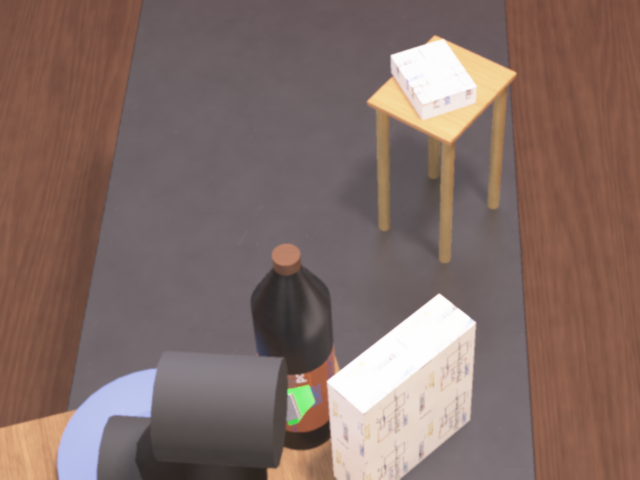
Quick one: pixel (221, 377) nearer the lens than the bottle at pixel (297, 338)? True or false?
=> true
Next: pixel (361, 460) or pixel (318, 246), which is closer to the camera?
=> pixel (361, 460)
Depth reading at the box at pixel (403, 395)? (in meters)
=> ~1.58 m
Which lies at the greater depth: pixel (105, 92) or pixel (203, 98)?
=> pixel (105, 92)
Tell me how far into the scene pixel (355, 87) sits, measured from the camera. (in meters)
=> ~2.14 m
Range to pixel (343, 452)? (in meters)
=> ~1.64 m
